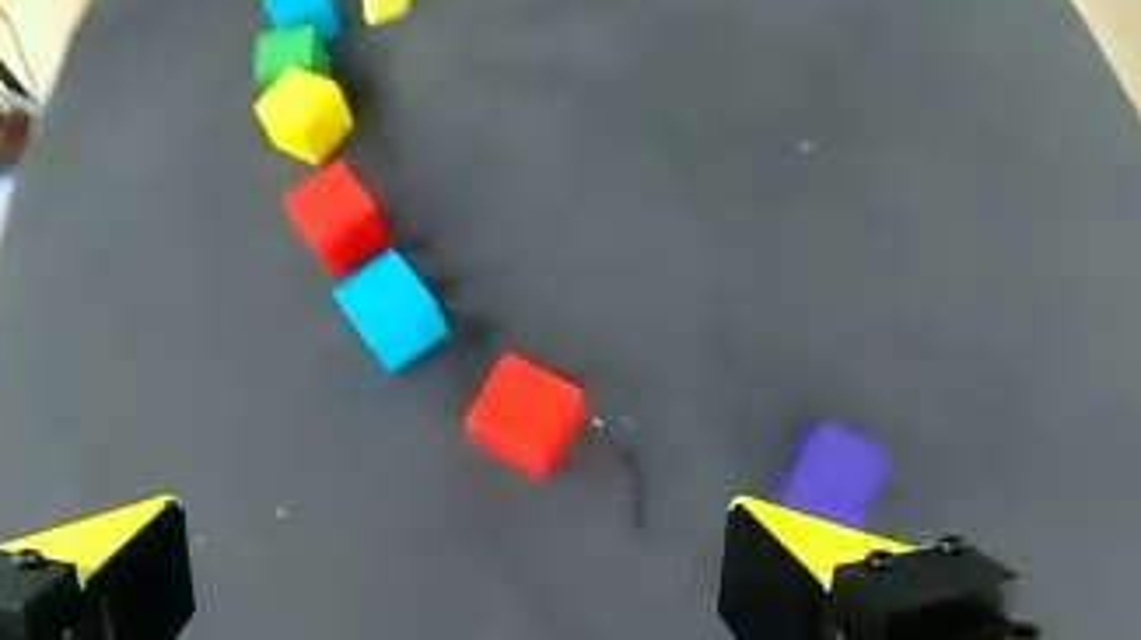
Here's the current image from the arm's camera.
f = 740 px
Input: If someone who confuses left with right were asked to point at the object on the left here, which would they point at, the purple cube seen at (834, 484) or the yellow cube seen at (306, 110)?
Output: The purple cube.
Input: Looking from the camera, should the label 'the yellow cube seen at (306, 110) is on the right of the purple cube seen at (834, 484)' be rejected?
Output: Yes.
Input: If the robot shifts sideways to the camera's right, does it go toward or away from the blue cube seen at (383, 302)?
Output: Away from.
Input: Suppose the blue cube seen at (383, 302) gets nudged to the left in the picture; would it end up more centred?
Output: No.
